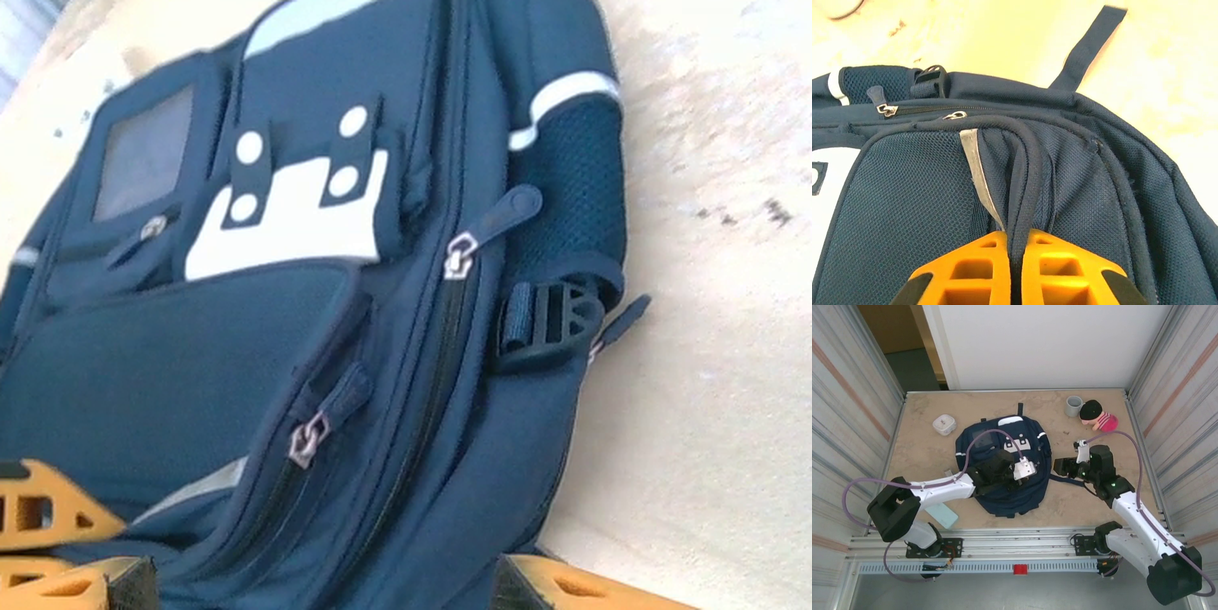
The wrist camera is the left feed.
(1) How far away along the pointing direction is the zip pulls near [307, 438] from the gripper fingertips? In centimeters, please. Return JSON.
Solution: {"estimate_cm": 9.4}
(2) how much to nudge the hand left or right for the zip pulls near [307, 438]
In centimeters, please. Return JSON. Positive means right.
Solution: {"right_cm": -0.5}
